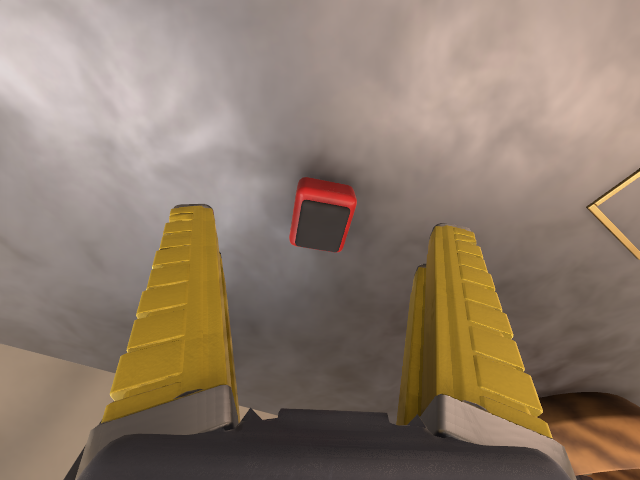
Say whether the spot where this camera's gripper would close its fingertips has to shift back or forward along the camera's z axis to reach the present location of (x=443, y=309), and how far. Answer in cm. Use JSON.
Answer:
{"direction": "back", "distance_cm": 6.5}

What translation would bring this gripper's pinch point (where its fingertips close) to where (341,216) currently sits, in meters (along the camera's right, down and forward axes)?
(0.013, -0.019, 0.017)

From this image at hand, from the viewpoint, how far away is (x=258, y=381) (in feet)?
1.17

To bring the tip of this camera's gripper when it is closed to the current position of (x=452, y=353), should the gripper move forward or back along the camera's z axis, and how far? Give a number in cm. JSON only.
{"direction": "back", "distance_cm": 7.9}

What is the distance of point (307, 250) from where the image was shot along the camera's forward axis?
22.4 cm

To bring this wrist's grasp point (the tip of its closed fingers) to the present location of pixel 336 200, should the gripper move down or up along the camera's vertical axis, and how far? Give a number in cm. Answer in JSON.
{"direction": "up", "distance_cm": 3.0}

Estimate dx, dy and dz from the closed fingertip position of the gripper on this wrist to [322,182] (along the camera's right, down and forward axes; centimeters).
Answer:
(0.0, -4.5, 3.0)

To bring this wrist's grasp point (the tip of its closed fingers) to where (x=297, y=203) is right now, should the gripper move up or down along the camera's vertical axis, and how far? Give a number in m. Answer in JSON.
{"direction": "up", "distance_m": 0.028}

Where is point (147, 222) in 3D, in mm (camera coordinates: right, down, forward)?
(-149, -15, 207)

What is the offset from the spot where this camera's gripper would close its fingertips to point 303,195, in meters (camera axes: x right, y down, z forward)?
(-0.013, -0.033, 0.015)

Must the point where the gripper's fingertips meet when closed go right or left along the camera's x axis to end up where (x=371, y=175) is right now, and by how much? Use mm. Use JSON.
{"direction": "right", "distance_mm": 38}

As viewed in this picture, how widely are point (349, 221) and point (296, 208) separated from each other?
0.129 feet

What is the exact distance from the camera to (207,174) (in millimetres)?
184

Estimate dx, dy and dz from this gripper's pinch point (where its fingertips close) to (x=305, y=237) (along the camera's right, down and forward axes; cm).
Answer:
(-1.2, -0.4, 2.6)

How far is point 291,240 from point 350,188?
0.195 ft

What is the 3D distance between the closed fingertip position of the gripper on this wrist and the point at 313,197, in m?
0.04

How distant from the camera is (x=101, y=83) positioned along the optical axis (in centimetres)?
15.1

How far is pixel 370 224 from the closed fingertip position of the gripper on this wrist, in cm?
7.7

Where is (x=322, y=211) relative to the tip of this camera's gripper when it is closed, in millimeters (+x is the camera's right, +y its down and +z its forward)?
(0, -22, 15)

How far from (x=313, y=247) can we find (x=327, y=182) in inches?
1.95
